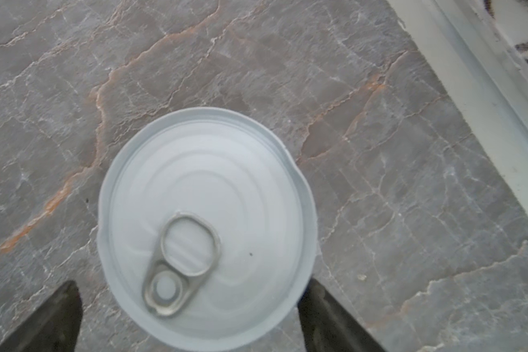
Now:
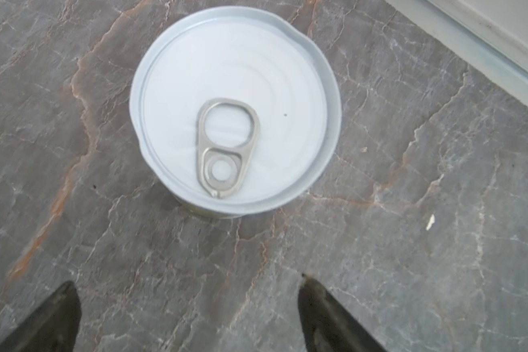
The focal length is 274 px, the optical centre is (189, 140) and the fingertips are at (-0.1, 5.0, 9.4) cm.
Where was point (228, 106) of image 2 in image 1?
[196, 223]
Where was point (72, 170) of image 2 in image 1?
[73, 177]
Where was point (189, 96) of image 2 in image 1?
[162, 196]
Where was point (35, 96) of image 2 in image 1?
[63, 94]
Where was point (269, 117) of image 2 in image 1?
[233, 251]
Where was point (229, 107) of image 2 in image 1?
[197, 224]
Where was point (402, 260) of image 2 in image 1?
out of view
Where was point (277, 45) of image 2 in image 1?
[272, 173]
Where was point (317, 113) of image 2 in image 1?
[285, 263]
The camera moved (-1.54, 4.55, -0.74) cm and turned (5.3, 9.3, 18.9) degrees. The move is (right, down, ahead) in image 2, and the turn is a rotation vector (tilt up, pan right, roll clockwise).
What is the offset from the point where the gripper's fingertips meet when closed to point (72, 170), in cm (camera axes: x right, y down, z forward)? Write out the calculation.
Same point in image 1: (73, 177)
Lens distortion: small
With the camera's turn undone = (73, 177) rotated by (-5.3, -9.3, -18.9) degrees = (39, 255)
Shift in y = 255 − 170 = 85 px
Pixels from centre = 255 − 140 = 115 px
Depth = (focal length × move down − pixels from centre × move ahead) ÷ shift = (274 × 4.55 − 115 × (-0.74)) ÷ 85 = (1246.7 − (-85.1)) ÷ 85 = 1331.8 ÷ 85 = 15.7 cm
Right of the camera = (x − centre x) × depth ÷ focal length = (72 − 189) × 15.7 ÷ 274 = -6.7 cm
Down from the camera = (y − centre y) × depth ÷ focal length = (170 − 140) × 15.7 ÷ 274 = 1.7 cm
From the fingertips = (right, down, depth) − fingertips = (-6.7, 1.7, 15.7) − (-0.1, 5.0, 9.4) = (-6.6, -3.3, 6.3) cm
Between the fingers? no
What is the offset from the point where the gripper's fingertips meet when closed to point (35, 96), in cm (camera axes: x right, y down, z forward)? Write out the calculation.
Same point in image 1: (63, 94)
Lens distortion: small
With the camera's turn undone = (63, 94) rotated by (-5.3, -9.3, -18.9) degrees = (1, 171)
Shift in y = 171 − 96 = 75 px
Pixels from centre = 171 − 140 = 31 px
Depth = (focal length × move down − pixels from centre × move ahead) ÷ shift = (274 × 4.55 − 31 × (-0.74)) ÷ 75 = (1246.7 − (-22.94)) ÷ 75 = 1269.64 ÷ 75 = 16.9 cm
Right of the camera ≈ -9.5 cm
Down from the camera ≈ -2.5 cm
From the fingertips = (right, down, depth) − fingertips = (-9.5, -2.5, 16.9) − (-0.1, 5.0, 9.4) = (-9.4, -7.5, 7.5) cm
Between the fingers? no
